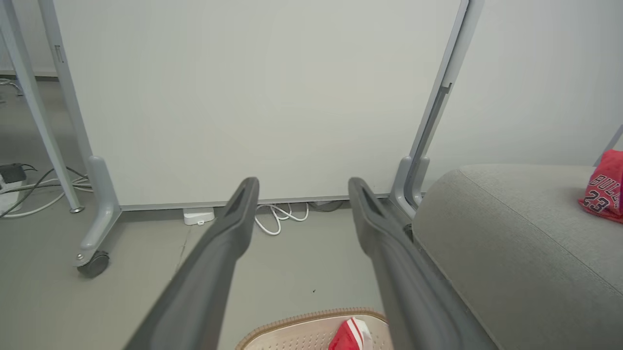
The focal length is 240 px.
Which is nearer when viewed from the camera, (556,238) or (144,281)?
(556,238)

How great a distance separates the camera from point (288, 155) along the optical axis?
722 millimetres

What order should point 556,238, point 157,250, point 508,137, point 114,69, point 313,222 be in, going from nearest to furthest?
point 556,238 → point 114,69 → point 157,250 → point 313,222 → point 508,137

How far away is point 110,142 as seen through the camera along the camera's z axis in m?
0.58

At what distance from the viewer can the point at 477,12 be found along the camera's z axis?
2.099 feet

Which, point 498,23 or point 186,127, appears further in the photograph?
point 498,23

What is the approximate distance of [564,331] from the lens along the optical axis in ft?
1.03

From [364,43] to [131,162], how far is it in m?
0.69

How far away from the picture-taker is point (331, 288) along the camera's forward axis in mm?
612

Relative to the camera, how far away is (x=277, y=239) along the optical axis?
737 millimetres

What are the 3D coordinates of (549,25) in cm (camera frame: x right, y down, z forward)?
(74.0, -44.3, 69.4)

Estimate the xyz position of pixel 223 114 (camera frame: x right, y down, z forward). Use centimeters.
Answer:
(-22.9, -13.7, 61.9)

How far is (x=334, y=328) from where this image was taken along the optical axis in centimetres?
41.5

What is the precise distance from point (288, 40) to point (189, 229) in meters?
0.61

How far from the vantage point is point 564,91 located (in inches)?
33.18

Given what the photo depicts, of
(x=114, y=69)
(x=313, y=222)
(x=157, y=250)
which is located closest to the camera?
(x=114, y=69)

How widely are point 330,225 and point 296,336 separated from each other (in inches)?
17.44

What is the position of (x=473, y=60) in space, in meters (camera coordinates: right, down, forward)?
(0.492, -0.326, 0.706)

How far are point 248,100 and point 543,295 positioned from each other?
69.2 centimetres

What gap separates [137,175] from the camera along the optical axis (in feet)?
2.11

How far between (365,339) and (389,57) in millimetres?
656

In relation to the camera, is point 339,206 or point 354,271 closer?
point 354,271

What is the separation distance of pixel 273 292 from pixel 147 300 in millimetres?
284
